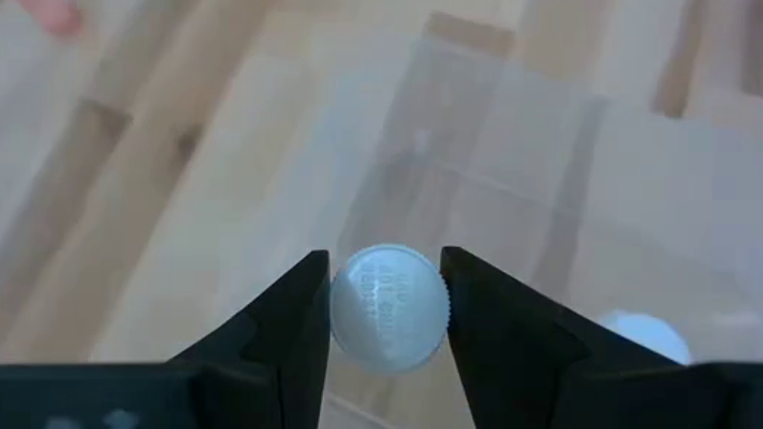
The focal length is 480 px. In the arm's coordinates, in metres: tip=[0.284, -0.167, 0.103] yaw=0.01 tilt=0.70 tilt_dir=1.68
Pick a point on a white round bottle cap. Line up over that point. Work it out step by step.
White round bottle cap: at (389, 301)
Going straight down, the gripper lands at: (384, 270)
Gap right in the picture ≈ 0.001 m
Gap up in the picture ≈ -0.008 m
Picture right, in the arm's axes = (cos(yaw), sin(yaw)) = (cos(0.01), sin(0.01)) = (1.000, 0.010)
Picture up, in the arm's axes = (-sin(yaw), cos(yaw)) = (-0.010, 1.000)
Move = gap right × picture right + gap up × picture up = 0.001 × (1.000, 0.010) + (-0.008) × (-0.010, 1.000) = (0.001, -0.008) m
Goal = tip + move = (0.284, -0.167) + (0.001, -0.008) = (0.285, -0.175) m
Length of the move = √(0.001² + (-0.008)²) = 0.008 m
Lined up before the move (within 0.02 m)? 0.008 < 0.02, so yes
